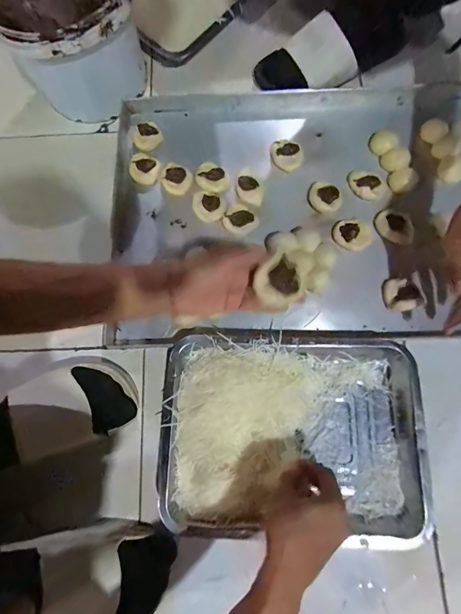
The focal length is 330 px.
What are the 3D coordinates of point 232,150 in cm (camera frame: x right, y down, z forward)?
(0.4, -31.6, 65.5)

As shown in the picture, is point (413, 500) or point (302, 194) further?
point (302, 194)

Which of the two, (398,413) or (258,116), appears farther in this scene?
(258,116)

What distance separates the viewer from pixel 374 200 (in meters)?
0.549

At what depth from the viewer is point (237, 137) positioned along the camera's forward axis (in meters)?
0.637

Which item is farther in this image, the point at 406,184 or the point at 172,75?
the point at 172,75

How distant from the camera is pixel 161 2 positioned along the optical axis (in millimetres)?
675

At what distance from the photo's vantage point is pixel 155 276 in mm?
323

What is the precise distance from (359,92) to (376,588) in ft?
2.506

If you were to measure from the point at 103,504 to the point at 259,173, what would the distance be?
0.565m

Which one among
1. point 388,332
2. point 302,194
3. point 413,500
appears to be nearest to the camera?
point 413,500

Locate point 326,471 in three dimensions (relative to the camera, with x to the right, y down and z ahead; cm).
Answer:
(11.2, 19.2, 38.0)

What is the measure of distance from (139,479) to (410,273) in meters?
0.515

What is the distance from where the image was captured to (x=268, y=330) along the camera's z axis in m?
0.506

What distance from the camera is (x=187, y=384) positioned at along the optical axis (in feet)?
1.506

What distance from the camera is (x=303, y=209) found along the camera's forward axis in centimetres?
60.8

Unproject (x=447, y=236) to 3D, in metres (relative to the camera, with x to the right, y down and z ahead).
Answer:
(0.270, -0.088, 0.405)

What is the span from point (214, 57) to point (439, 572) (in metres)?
0.891

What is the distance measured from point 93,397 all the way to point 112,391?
0.026m

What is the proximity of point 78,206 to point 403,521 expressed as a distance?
677 mm

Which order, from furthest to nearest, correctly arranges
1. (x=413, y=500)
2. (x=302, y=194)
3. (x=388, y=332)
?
(x=302, y=194) > (x=388, y=332) > (x=413, y=500)

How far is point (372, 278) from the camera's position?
51.7cm

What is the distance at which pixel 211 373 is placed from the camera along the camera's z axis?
17.95 inches
